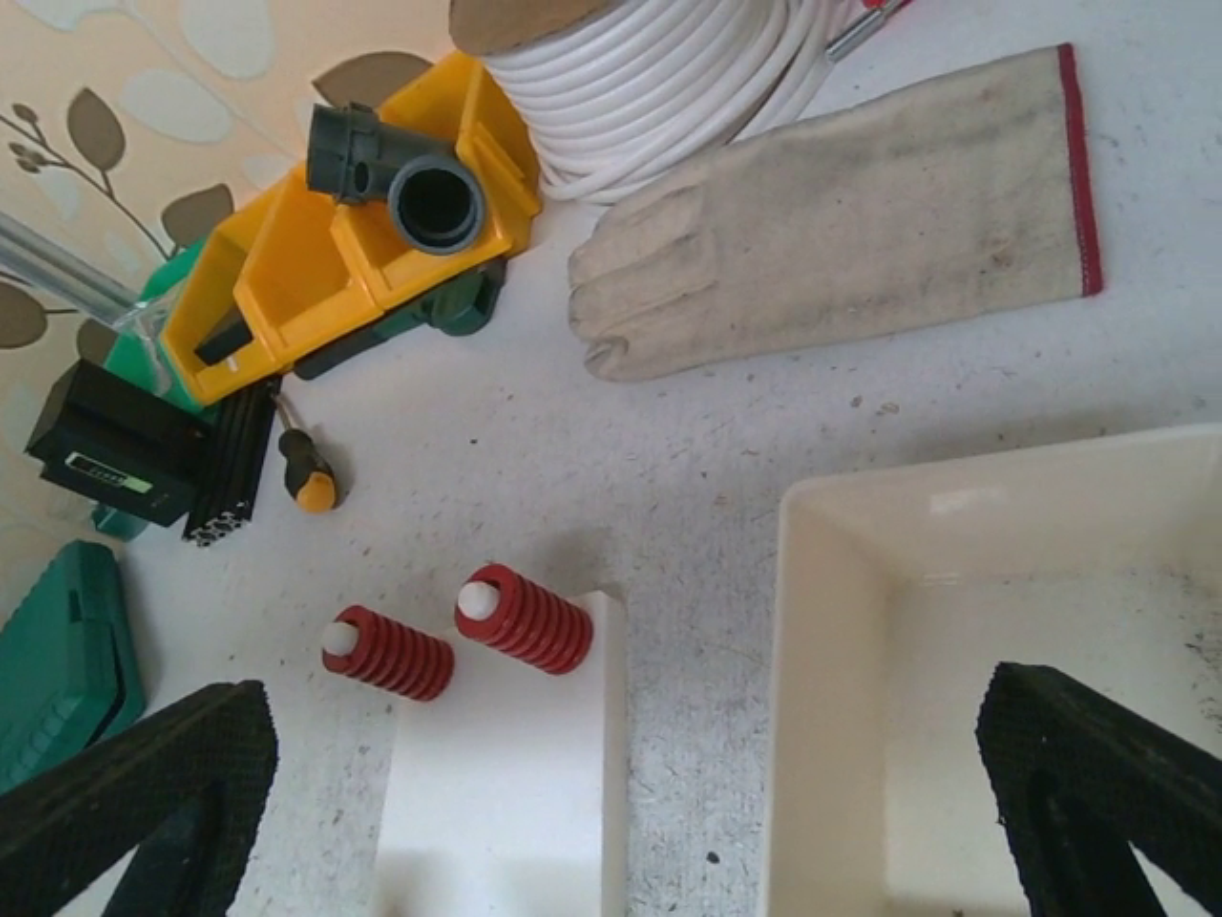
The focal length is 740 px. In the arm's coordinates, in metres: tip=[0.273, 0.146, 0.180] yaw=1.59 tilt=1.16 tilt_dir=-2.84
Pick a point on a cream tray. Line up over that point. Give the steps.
Cream tray: pixel (812, 690)
Going straight down, the gripper lands at: (944, 855)
Offset right in the image ≈ -0.014 m
Offset up in the image ≈ 0.036 m
Image right, in the arm's axes = (cos(yaw), sin(yaw)) = (cos(1.59), sin(1.59)) = (-0.019, 1.000)
Image up, in the arm's axes = (-sin(yaw), cos(yaw)) = (-1.000, -0.019)
Move = offset right * image right + offset up * image up = -0.014 * (-0.019, 1.000) + 0.036 * (-1.000, -0.019) = (-0.036, -0.015) m
Goal = tip + move = (0.273, 0.146) + (-0.036, -0.015) = (0.237, 0.131) m
Length of the move = sqrt((-0.036)^2 + (-0.015)^2) = 0.039 m
Lined up before moving (within 0.02 m)? 0.039 >= 0.02, so no
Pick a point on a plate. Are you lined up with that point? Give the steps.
Plate: pixel (506, 784)
Going straight down, the gripper lands at: (944, 855)
Offset right in the image ≈ -0.158 m
Offset up in the image ≈ 0.033 m
Image right, in the arm's axes = (cos(yaw), sin(yaw)) = (cos(1.59), sin(1.59)) = (-0.019, 1.000)
Image up, in the arm's axes = (-sin(yaw), cos(yaw)) = (-1.000, -0.019)
Move = offset right * image right + offset up * image up = -0.158 * (-0.019, 1.000) + 0.033 * (-1.000, -0.019) = (-0.030, -0.159) m
Goal = tip + move = (0.273, 0.146) + (-0.030, -0.159) = (0.243, -0.013) m
Length of the move = sqrt((-0.030)^2 + (-0.159)^2) = 0.162 m
Lined up (within 0.02 m)? 0.162 >= 0.02, so no
